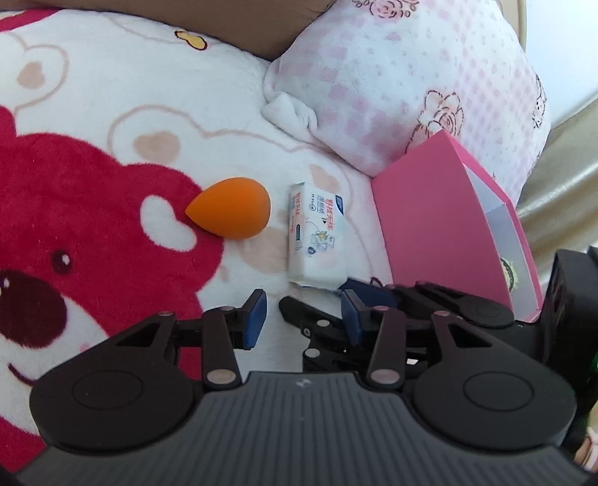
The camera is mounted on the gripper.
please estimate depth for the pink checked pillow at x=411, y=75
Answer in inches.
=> Around 10.4 inches
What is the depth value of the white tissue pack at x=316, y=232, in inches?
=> Around 8.2 inches
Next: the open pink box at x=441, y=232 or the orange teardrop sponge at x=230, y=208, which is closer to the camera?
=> The orange teardrop sponge
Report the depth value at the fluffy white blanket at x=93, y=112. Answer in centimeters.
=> Around 14.4 centimeters
